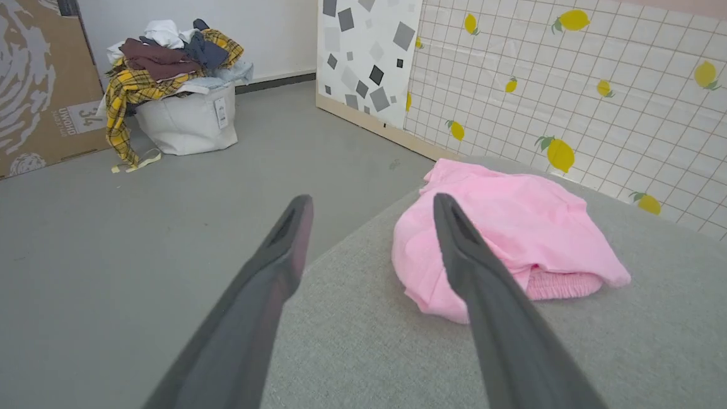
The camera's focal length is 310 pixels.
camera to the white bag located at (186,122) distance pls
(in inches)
43.5 inches.
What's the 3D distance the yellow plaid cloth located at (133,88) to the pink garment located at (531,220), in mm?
1129 millimeters.
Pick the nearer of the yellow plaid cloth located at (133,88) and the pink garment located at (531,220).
The pink garment.
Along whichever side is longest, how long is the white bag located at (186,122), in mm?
325 millimeters.
